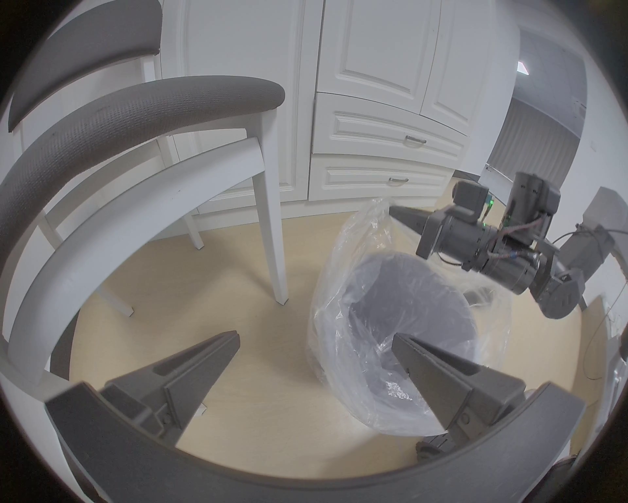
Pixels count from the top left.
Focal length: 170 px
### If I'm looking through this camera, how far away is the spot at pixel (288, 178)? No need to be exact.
540 mm.

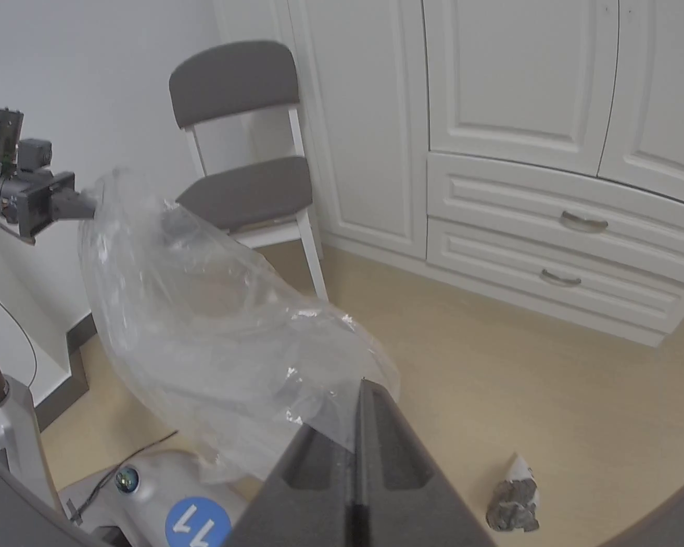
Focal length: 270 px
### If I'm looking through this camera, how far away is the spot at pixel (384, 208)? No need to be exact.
830 mm.

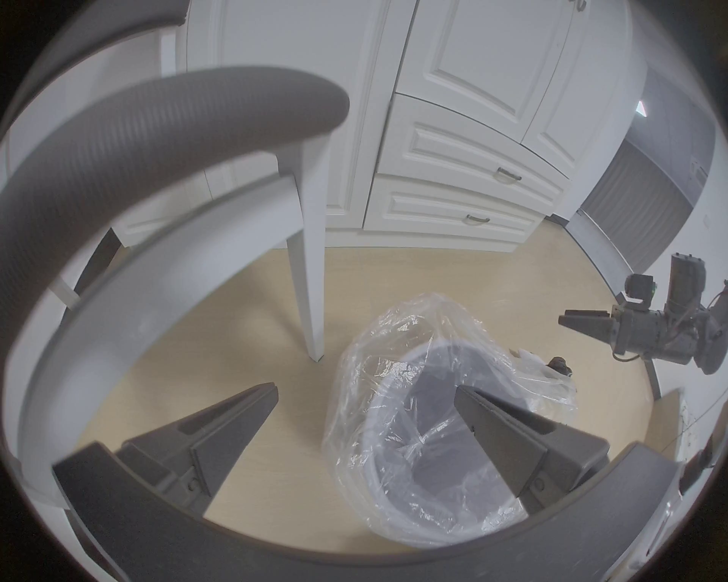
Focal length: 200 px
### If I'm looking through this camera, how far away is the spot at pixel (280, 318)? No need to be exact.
454 mm.

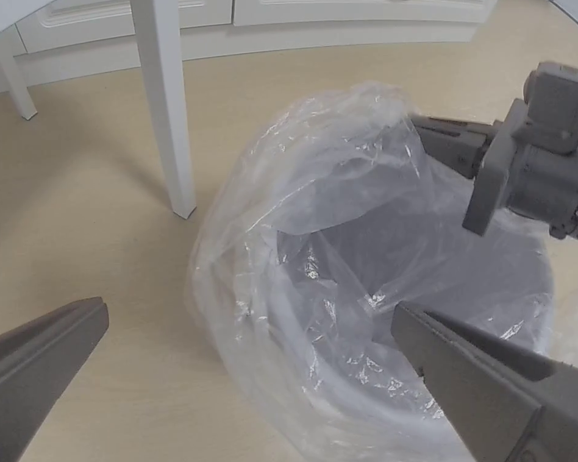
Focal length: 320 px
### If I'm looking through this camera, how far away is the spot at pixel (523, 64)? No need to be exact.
860 mm.

